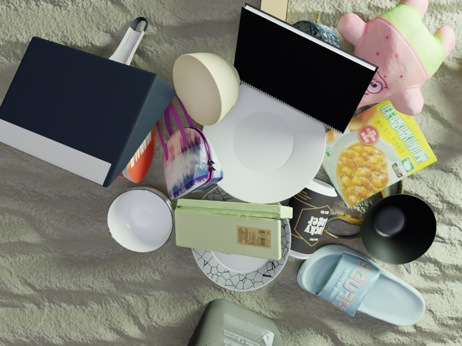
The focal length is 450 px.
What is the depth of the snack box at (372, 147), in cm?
76.4
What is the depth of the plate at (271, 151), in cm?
76.0
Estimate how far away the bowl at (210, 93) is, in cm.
72.8
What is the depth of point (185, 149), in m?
0.711
